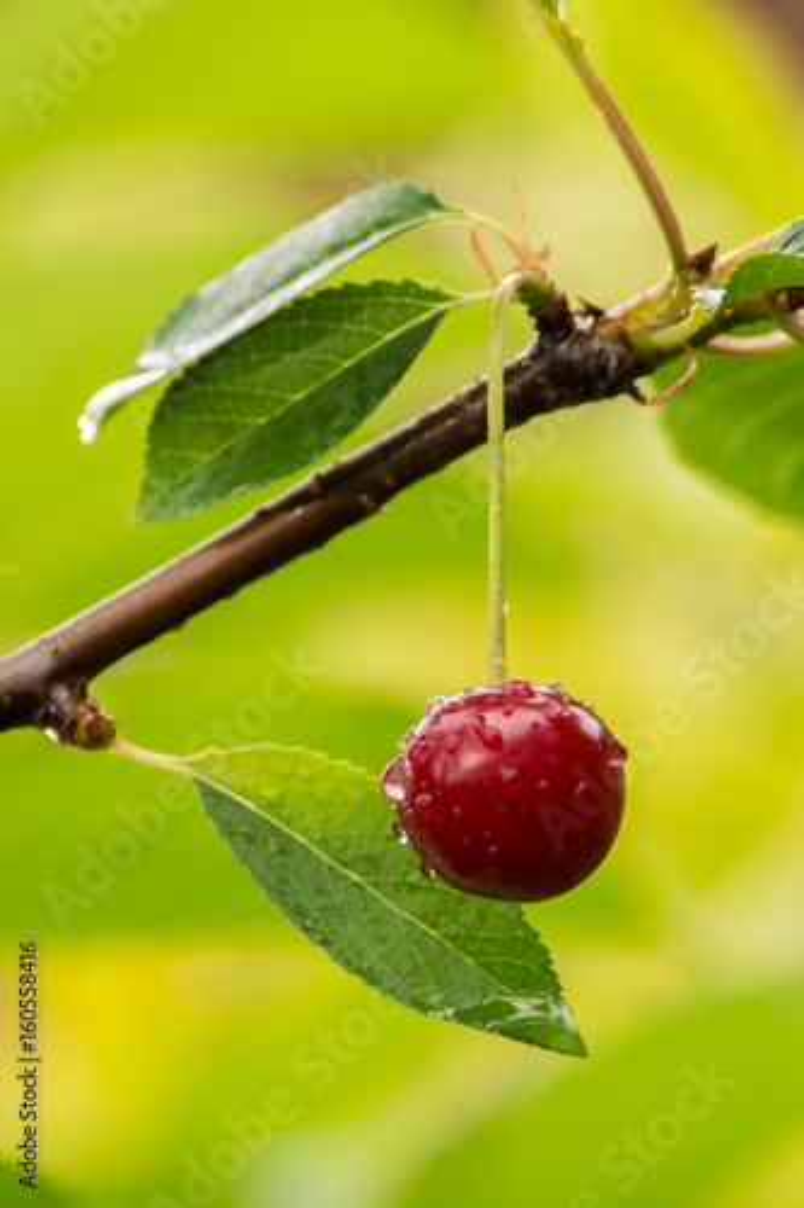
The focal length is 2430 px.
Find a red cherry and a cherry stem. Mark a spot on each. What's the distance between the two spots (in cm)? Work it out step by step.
Red cherry: at (508, 791), depth ≈ 19.2 cm
Cherry stem: at (496, 486), depth ≈ 20.1 cm
Gap across the image ≈ 2.5 cm
Depth gap = 20.1 - 19.2 = 0.9 cm
Distance = √(gap across the image² + depth gap²) = √(2.5² + 0.9²) = 2.7 cm
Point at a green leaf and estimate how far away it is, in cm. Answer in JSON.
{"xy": [377, 895], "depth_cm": 21.3}
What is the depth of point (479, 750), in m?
0.193
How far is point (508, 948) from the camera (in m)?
0.207
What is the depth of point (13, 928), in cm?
28.3
